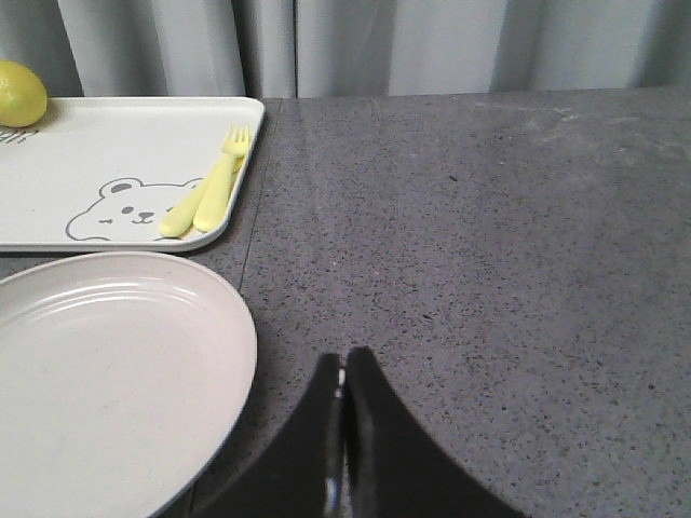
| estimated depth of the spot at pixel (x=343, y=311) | 0.34 meters |
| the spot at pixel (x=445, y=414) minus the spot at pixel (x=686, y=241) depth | -0.11 meters |
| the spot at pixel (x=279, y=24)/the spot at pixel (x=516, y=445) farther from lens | the spot at pixel (x=279, y=24) |
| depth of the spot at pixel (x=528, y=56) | 0.62 meters |
